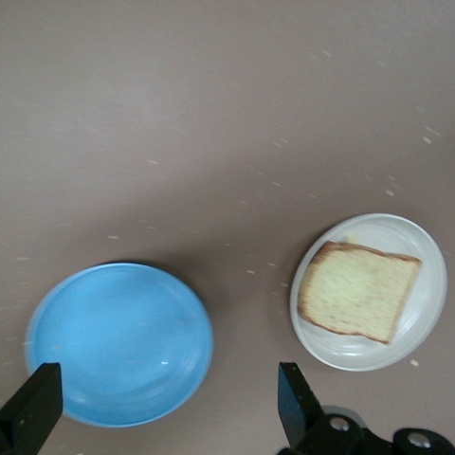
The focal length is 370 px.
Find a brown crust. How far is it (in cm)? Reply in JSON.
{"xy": [329, 246], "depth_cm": 42.6}
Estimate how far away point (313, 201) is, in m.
0.430
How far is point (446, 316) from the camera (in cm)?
48.9
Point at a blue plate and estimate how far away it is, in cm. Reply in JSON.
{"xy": [127, 332], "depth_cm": 42.1}
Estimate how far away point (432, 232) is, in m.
0.460
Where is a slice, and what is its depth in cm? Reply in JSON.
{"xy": [356, 286], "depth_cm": 43.7}
